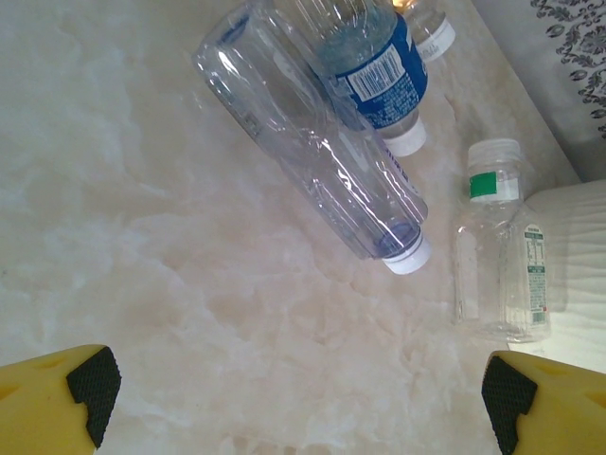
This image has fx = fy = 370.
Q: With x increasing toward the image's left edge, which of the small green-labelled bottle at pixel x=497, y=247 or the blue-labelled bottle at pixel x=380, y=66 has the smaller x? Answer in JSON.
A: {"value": "the small green-labelled bottle"}
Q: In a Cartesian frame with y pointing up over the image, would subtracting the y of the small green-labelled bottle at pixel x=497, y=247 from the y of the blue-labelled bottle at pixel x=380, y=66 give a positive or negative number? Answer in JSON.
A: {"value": "positive"}
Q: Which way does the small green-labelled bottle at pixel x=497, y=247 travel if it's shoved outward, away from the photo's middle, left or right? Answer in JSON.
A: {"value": "right"}
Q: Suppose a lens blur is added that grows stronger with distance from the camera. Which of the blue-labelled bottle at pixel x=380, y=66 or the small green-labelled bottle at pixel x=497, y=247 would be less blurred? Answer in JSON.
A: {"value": "the blue-labelled bottle"}
